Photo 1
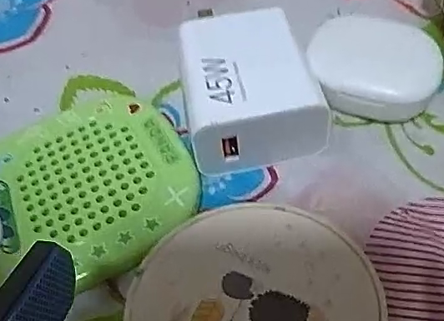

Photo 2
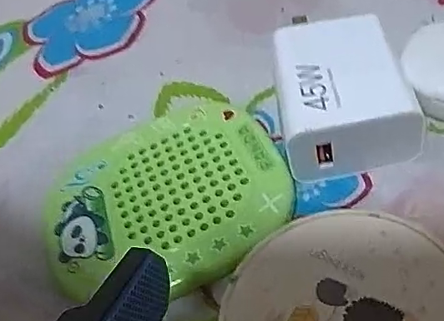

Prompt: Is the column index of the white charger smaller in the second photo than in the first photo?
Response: No.

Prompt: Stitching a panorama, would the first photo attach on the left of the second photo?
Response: No.

